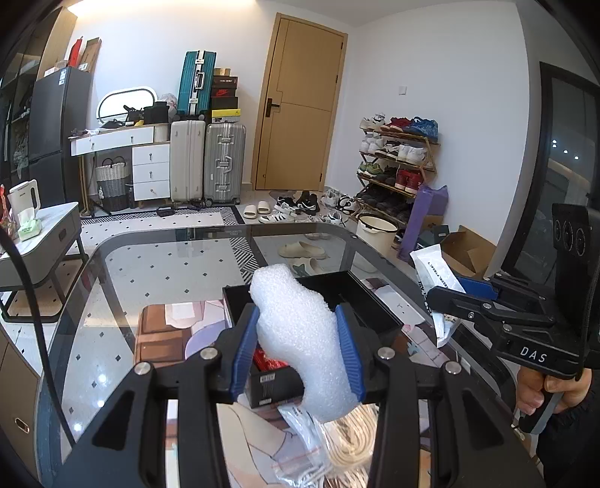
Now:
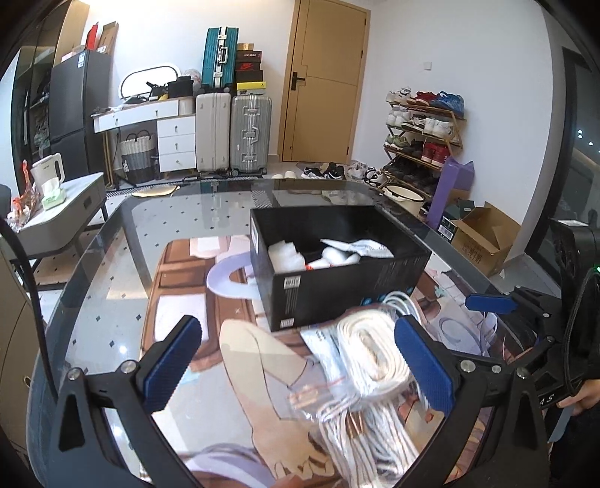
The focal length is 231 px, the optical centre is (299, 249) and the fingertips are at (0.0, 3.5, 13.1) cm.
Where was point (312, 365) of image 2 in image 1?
[291, 437]
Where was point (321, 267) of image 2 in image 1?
[294, 363]
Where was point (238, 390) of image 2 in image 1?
[227, 461]
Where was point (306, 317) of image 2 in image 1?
[282, 394]
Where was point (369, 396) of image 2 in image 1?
[344, 466]
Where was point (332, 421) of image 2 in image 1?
[312, 485]
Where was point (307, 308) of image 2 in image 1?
[283, 390]
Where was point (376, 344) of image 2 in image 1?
[350, 429]
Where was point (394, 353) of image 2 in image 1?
[365, 433]
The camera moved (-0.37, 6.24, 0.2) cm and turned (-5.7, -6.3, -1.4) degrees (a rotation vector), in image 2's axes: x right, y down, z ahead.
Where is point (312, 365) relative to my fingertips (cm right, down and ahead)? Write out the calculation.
Same point in image 1: (291, 437)
Lens distortion: too large to triangulate
Depth ≈ 18.5 cm
Right of the camera ≈ 1.2 cm
Down from the camera ≈ 10.1 cm
From the fingertips = (right, down, depth) - fingertips = (1.2, 10.1, 18.5) - (0.0, 3.5, 13.1) = (1.2, 6.6, 5.4) cm
If I closed now, would that point be between the fingertips? no
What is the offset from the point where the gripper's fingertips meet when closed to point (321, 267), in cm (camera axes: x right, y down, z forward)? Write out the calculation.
Same point in image 1: (294, 363)
Lens distortion: too large to triangulate
Depth ≈ 18.1 cm
Right of the camera = (x - centre x) * depth / focal length = (321 - 299) * 18.1 / 231 = 1.7 cm
Down from the camera = (y - centre y) * depth / focal length = (267 - 249) * 18.1 / 231 = 1.4 cm
From the fingertips = (right, down, depth) - fingertips = (1.7, 1.4, 18.1) - (0.0, 3.5, 13.1) = (1.7, -2.1, 5.0) cm
If I closed now, would that point be between the fingertips? no
